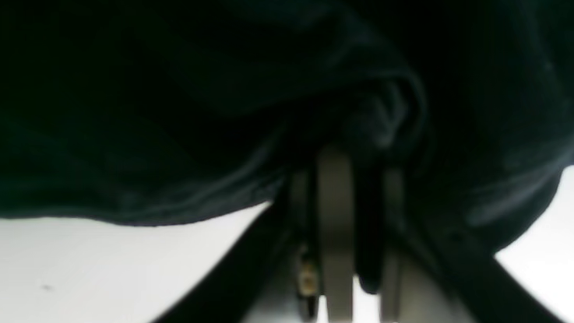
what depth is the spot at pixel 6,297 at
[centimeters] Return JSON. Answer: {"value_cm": 15.5}
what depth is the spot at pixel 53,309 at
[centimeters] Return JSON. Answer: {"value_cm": 15.5}
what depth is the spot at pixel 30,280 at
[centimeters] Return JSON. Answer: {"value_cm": 15.4}
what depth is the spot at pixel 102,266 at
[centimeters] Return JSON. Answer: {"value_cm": 15.4}
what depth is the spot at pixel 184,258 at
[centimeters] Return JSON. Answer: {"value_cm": 15.1}
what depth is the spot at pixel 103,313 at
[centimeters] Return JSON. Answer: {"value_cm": 15.6}
